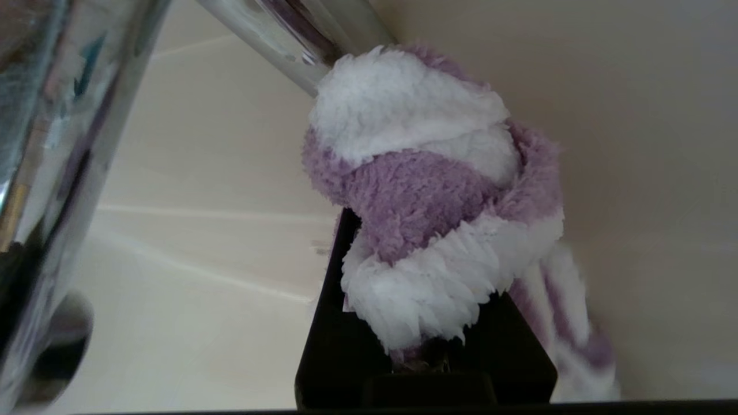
Depth estimate for the spot at (119, 353), please. Measure in meters.
Looking through the camera, the spot at (119, 353) is about 0.339 m away.
What is the depth value of the spot at (139, 349)? Measure in meters.
The depth at the spot at (139, 349) is 0.345 m.
Estimate the real-world distance between the spot at (119, 353) and the spot at (139, 349). Measure in meters.
The Euclidean distance from the spot at (119, 353) to the spot at (139, 349) measures 0.016 m.
